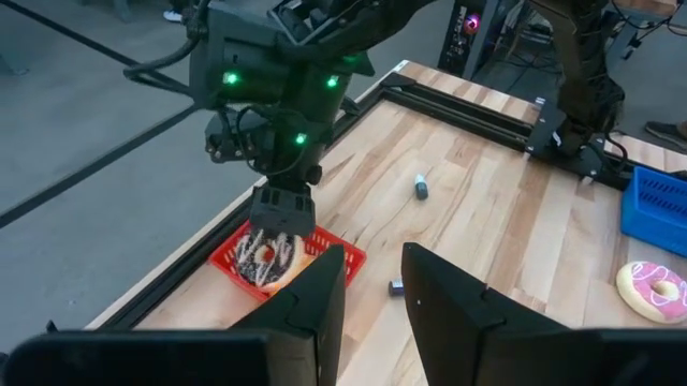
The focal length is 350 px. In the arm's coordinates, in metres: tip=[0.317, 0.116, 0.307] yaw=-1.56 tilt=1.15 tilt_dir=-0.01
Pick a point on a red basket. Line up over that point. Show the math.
Red basket: at (318, 241)
Spot straight below the gripper: below the picture
Gap right in the picture ≈ -0.034 m
Gap up in the picture ≈ 0.212 m
Picture right, in the arm's axes = (cos(yaw), sin(yaw)) = (cos(-1.56), sin(-1.56)) = (0.011, -1.000)
Picture up, in the arm's axes = (-sin(yaw), cos(yaw)) = (1.000, 0.011)
Move = gap right × picture right + gap up × picture up = -0.034 × (0.011, -1.000) + 0.212 × (1.000, 0.011) = (0.212, 0.036) m
Target = tip + move = (0.317, 0.116) + (0.212, 0.036) = (0.529, 0.152) m
Distance to move = √(0.212² + 0.036²) = 0.215 m
Lined up to begin with (within 0.02 m)? 0.215 ≥ 0.02, so no
